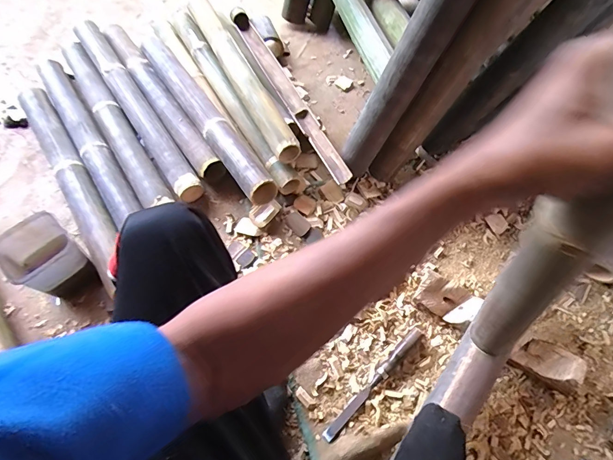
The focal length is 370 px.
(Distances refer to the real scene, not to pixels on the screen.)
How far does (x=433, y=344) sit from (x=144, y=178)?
0.683 metres

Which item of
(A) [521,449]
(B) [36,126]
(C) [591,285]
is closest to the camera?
(A) [521,449]

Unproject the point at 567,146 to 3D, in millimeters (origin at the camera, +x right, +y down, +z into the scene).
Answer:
(144, -46, 199)

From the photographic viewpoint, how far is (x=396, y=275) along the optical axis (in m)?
0.267

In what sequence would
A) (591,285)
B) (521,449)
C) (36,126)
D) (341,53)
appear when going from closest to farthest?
(521,449) → (591,285) → (36,126) → (341,53)

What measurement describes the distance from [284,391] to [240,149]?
1.521 ft

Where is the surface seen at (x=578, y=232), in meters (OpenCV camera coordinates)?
(0.213, 0.002, 0.280)

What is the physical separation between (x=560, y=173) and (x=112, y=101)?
1.012 metres

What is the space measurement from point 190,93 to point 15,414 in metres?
0.790

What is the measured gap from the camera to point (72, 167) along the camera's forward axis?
0.813m

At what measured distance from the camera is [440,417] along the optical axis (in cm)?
51.8

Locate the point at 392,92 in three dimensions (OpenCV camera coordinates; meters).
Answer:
(0.156, -0.247, 0.661)

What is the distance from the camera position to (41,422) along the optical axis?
0.601 ft

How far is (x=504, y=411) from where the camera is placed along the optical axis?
2.016ft

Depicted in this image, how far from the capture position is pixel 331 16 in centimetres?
114.1

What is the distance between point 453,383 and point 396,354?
116 mm

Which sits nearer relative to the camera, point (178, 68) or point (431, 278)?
point (431, 278)

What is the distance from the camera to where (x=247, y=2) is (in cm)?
125.1

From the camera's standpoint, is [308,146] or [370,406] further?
[308,146]

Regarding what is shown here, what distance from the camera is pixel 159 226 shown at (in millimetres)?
396

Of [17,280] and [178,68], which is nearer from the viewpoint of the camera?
[17,280]

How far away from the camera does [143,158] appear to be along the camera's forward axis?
83.3cm

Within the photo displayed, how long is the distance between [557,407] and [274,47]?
41.75 inches
